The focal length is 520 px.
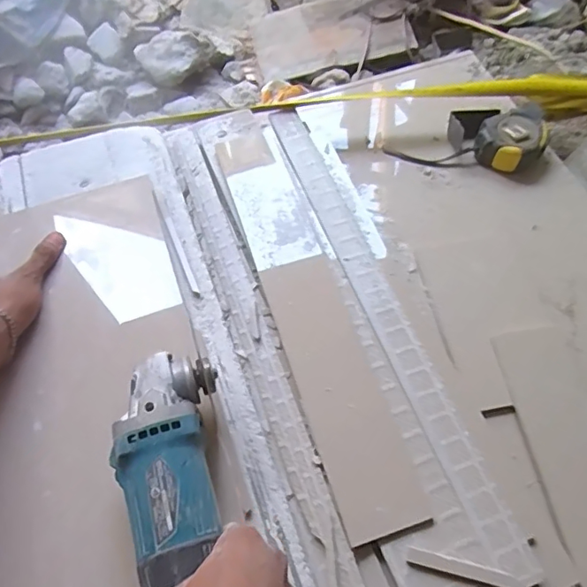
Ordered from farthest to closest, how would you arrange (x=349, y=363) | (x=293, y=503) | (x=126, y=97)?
(x=126, y=97) > (x=349, y=363) > (x=293, y=503)

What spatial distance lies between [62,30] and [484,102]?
2.360ft

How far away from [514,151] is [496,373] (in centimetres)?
29.6

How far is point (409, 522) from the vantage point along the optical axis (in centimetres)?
43.9

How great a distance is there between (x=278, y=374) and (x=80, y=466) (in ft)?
0.639

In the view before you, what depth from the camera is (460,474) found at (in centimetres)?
46.8

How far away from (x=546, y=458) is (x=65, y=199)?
0.585 metres

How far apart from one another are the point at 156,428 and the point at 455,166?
527 millimetres

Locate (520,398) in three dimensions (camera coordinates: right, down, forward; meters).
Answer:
(0.238, 0.110, 0.543)

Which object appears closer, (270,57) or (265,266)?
(265,266)

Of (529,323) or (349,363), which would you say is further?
(529,323)

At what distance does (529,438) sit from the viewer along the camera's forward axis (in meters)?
0.521

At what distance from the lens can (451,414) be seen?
0.494m

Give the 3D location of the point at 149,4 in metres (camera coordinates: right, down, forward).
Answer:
(-0.265, -0.532, 0.954)

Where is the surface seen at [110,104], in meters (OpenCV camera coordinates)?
(-0.320, -0.329, 0.902)

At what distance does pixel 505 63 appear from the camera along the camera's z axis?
86.4cm

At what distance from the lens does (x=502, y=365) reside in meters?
0.561

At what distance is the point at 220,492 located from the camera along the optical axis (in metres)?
0.430

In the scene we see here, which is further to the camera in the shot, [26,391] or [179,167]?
[179,167]

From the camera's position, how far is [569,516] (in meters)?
0.487

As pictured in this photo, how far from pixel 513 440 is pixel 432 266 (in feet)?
0.703

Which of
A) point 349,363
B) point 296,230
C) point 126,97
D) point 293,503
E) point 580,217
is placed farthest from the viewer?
point 126,97

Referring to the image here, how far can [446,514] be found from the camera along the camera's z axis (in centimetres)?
44.9
